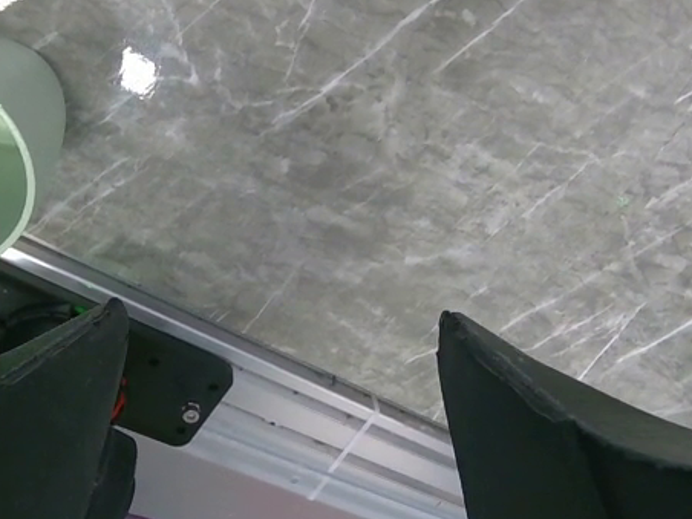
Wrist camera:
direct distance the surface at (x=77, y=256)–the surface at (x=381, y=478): 27 cm
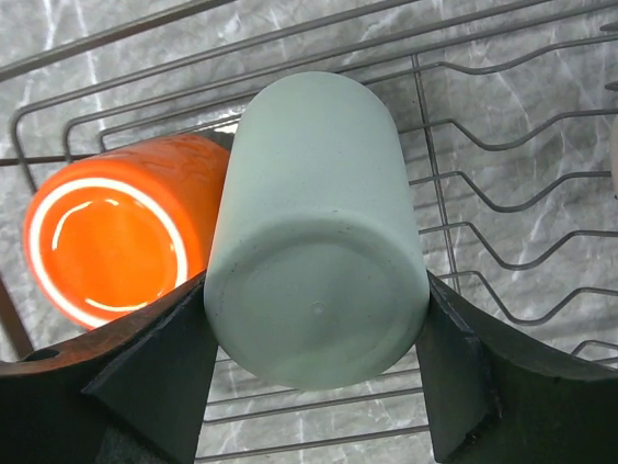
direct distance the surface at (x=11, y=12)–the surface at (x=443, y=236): 31 cm
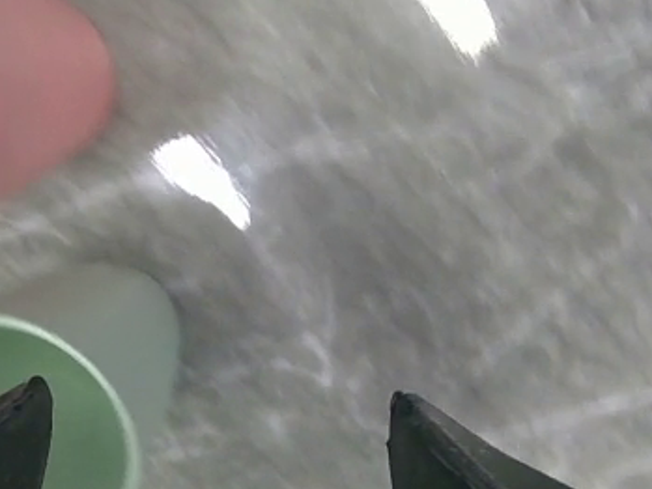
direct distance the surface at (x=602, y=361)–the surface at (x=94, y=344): 20 cm
